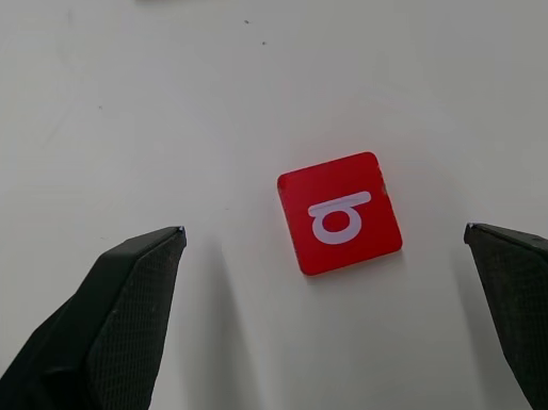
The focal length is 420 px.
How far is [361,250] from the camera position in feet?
0.413

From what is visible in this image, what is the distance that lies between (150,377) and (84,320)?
0.079ft

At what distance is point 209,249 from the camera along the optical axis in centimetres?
14.2

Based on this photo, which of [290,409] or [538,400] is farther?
[290,409]

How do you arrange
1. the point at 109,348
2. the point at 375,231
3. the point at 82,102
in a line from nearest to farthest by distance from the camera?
1. the point at 109,348
2. the point at 375,231
3. the point at 82,102

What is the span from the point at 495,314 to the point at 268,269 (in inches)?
2.75

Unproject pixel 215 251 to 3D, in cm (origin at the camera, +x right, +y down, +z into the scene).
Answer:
(-2.0, 1.6, 14.2)

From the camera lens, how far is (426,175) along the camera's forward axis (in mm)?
146

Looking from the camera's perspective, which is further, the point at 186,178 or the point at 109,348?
the point at 186,178

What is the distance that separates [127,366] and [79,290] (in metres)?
0.015

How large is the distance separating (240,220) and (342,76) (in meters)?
0.068

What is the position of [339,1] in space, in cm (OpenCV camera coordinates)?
(2.6, -8.1, 16.5)

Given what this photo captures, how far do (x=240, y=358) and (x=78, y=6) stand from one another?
14.4 cm

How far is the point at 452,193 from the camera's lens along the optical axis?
144 millimetres

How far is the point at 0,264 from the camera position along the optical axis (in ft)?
0.484

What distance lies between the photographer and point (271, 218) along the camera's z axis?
0.473 feet

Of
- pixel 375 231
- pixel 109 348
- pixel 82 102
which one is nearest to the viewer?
pixel 109 348

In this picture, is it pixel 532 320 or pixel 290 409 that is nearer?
pixel 532 320

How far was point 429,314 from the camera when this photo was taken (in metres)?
0.133

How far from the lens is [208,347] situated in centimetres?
13.5

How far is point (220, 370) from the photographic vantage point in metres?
0.134

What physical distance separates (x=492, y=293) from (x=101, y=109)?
0.463 feet

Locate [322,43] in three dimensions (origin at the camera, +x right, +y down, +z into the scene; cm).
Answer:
(1.9, -6.3, 16.3)
